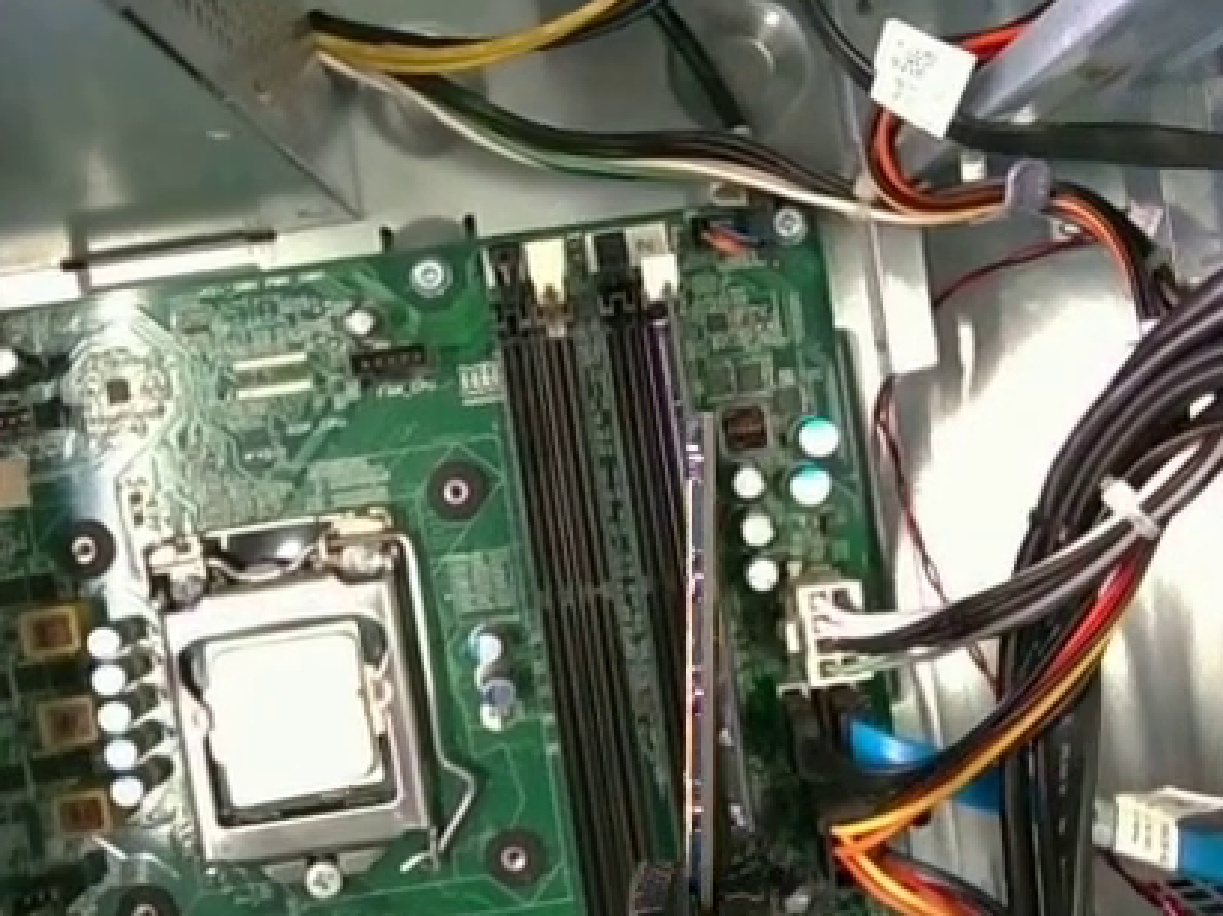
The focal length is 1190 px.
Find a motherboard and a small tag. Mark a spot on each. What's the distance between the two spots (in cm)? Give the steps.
Motherboard: pixel (195, 672), depth ≈ 23.3 cm
Small tag: pixel (923, 76), depth ≈ 16.7 cm
Difference across the image ≈ 16.0 cm
Depth difference = 23.3 - 16.7 = 6.6 cm
Straight-line distance = √(difference across the image² + depth difference²) = √(16.0² + 6.6²) = 17.3 cm
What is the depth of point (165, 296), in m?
0.236
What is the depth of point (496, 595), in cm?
23.9
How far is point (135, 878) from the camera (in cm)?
23.7
